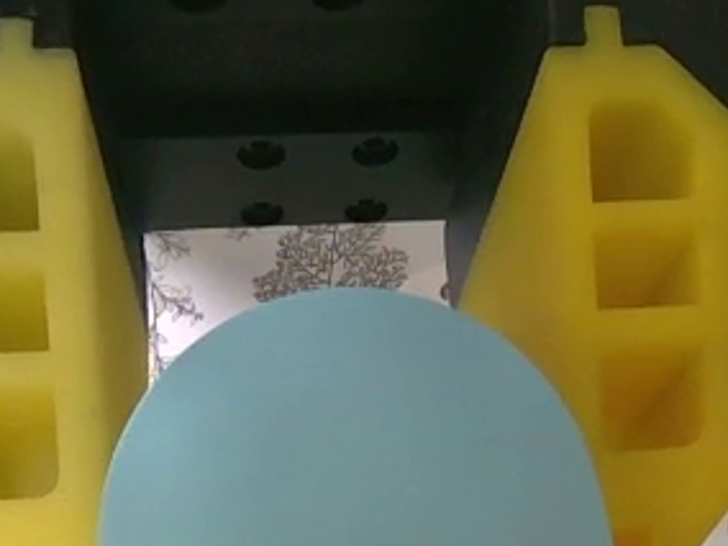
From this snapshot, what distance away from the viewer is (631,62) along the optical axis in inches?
3.94

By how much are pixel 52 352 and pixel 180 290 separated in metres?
0.254

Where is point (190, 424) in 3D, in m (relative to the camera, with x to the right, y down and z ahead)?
(-0.013, 0.012, 0.077)

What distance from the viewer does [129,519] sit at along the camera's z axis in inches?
2.92

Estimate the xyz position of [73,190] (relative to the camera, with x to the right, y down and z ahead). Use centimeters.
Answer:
(-2.6, -0.7, 9.2)

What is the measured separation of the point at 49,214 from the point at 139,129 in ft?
0.148

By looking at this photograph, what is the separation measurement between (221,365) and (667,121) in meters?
0.051

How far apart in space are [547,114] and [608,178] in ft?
0.036

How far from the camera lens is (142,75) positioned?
0.128 meters

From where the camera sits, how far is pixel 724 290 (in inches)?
3.79

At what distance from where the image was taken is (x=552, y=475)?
76 millimetres

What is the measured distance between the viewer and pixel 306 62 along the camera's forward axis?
127mm

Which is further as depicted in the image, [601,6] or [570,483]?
[601,6]

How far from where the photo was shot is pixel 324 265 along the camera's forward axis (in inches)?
13.64

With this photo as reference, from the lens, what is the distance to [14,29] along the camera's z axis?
0.094 metres

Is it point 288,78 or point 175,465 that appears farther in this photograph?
point 288,78

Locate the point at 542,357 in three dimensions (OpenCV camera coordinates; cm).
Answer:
(1.8, 0.9, 10.0)

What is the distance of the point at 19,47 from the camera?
9.4 cm

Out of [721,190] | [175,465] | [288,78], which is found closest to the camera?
[175,465]

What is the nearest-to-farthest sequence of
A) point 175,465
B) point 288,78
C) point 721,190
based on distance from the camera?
point 175,465 < point 721,190 < point 288,78

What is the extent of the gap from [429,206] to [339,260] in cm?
19.9

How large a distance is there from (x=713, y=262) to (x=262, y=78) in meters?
0.061

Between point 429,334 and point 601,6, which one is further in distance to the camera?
point 601,6
